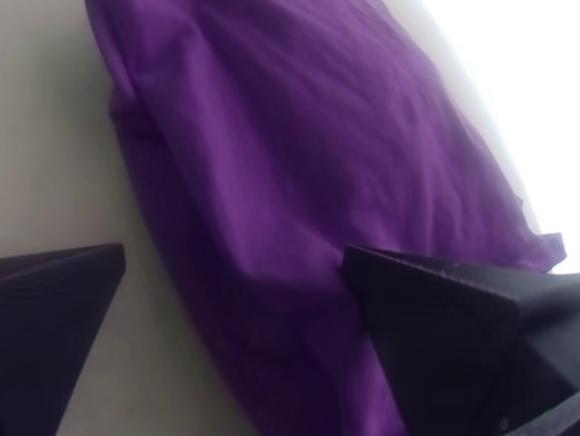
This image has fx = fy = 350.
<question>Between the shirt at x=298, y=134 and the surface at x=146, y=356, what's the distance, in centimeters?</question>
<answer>I'd say 10.1 centimeters.</answer>
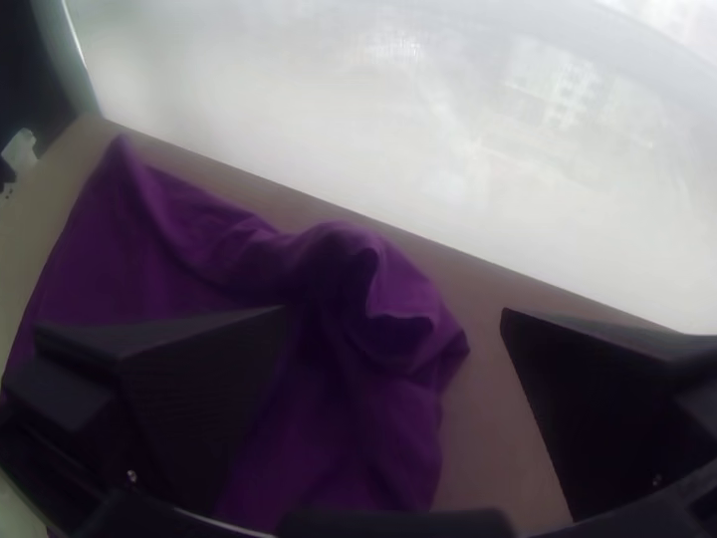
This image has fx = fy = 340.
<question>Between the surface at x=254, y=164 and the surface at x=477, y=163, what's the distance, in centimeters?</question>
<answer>I'd say 24.8 centimeters.</answer>
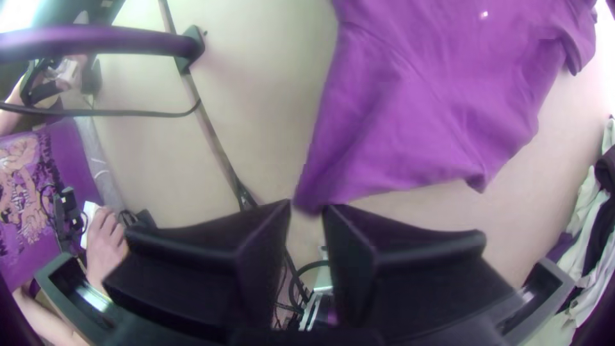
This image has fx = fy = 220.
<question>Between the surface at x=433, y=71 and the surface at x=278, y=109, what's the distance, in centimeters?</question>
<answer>I'd say 16.0 centimeters.</answer>
